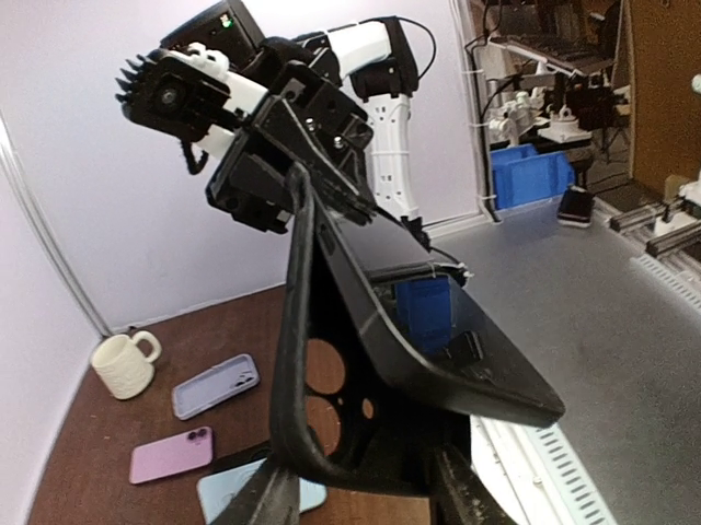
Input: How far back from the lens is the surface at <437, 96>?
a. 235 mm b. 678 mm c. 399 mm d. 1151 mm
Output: b
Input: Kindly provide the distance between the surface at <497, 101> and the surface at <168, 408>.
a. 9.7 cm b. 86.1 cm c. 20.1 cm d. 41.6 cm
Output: b
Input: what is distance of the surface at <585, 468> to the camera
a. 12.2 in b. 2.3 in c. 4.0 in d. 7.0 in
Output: a
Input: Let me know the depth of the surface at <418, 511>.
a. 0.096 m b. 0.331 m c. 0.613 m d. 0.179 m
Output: b
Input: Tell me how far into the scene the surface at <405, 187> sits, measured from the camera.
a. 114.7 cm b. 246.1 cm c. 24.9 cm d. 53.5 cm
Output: d
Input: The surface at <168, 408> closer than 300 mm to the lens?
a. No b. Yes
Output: a
